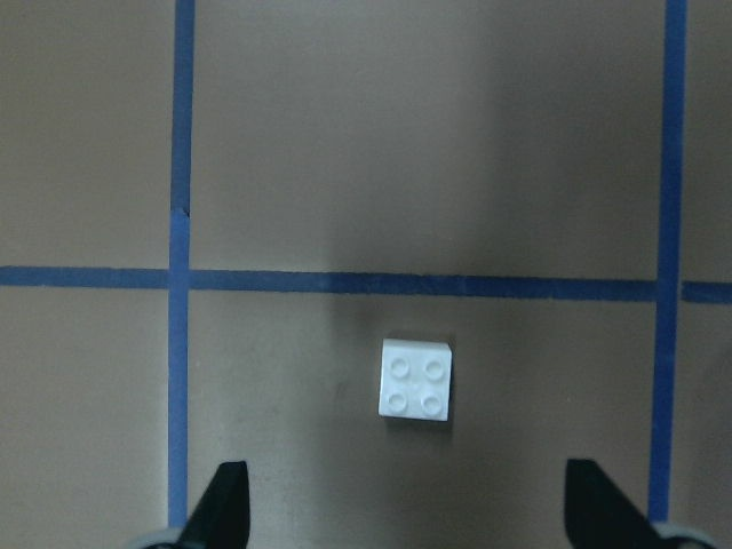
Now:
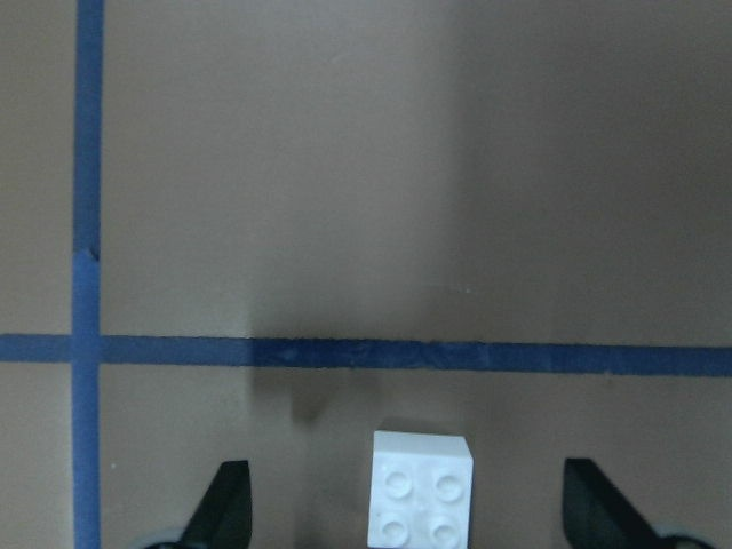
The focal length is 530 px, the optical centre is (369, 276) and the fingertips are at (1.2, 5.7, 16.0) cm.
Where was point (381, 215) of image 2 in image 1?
[389, 185]
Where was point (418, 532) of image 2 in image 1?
[413, 402]
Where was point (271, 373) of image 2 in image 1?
[312, 297]
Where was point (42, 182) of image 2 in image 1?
[149, 160]
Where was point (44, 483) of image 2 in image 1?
[146, 377]
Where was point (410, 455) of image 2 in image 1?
[409, 349]
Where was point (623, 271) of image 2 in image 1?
[563, 226]
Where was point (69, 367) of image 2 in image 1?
[167, 292]
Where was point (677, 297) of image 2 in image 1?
[601, 245]
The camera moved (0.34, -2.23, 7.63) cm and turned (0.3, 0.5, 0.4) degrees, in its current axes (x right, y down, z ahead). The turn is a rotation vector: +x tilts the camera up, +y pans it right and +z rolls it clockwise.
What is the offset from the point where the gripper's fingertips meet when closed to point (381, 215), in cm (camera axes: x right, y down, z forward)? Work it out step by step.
In image 1: (389, 185)
Lens distortion: small
With the camera's turn undone = (389, 185) rotated by (-0.3, -0.5, -0.4) degrees = (384, 188)
Shift in y = 188 - 215 = -27 px
Pixels from centre = 188 - 276 = -88 px
Depth = (focal length × move down - pixels from centre × move ahead) / shift = (530 × (-2.23) - (-88) × 7.63) / (-27) = (-1181.9 - (-671.44)) / (-27) = -510.46 / (-27) = 18.9 cm
Right of the camera = (x - centre x) × depth / focal length = (381 - 369) × 18.9 / 530 = 0.4 cm
Down from the camera = (y - centre y) × depth / focal length = (215 - 276) × 18.9 / 530 = -2.2 cm
From the fingertips = (right, down, depth) - fingertips = (0.4, -2.2, 18.9) - (1.2, 5.7, 16.0) = (-0.8, -7.9, 2.9) cm
Would closing now pinch that exact spot? no
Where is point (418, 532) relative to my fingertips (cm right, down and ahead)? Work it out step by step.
In image 1: (413, 402)
Lens distortion: small
With the camera's turn undone = (413, 402) rotated by (-0.3, -0.5, -0.4) degrees = (409, 405)
Shift in y = 405 - 532 = -127 px
Pixels from centre = 405 - 276 = 129 px
Depth = (focal length × move down - pixels from centre × move ahead) / shift = (530 × (-2.23) - 129 × 7.63) / (-127) = (-1181.9 - 984.27) / (-127) = -2166.17 / (-127) = 17.1 cm
Right of the camera = (x - centre x) × depth / focal length = (418 - 369) × 17.1 / 530 = 1.6 cm
Down from the camera = (y - centre y) × depth / focal length = (532 - 276) × 17.1 / 530 = 8.3 cm
From the fingertips = (right, down, depth) - fingertips = (1.6, 8.3, 17.1) - (1.2, 5.7, 16.0) = (0.4, 2.6, 1.1) cm
Would closing now pinch that exact spot? no
